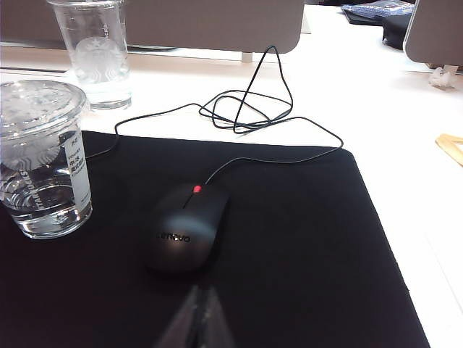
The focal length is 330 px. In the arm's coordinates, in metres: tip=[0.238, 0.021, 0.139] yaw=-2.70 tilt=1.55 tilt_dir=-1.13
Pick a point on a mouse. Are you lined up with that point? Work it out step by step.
Mouse: at (181, 232)
Spot straight below the gripper: below the image
Gap right in the image: about -0.030 m
Gap up in the image: about 0.121 m
Image right, in the arm's axes = (cos(yaw), sin(yaw)) = (cos(-2.70), sin(-2.70)) = (-0.904, -0.427)
Image up, in the arm's axes = (-sin(yaw), cos(yaw)) = (0.427, -0.904)
Move = gap right * image right + gap up * image up = -0.030 * (-0.904, -0.427) + 0.121 * (0.427, -0.904) = (0.079, -0.097) m
Target = tip + move = (0.238, 0.021) + (0.079, -0.097) = (0.317, -0.076) m
Distance to move = sqrt(0.079^2 + (-0.097)^2) = 0.125 m
Lined up (within 0.02 m)? 0.125 >= 0.02, so no
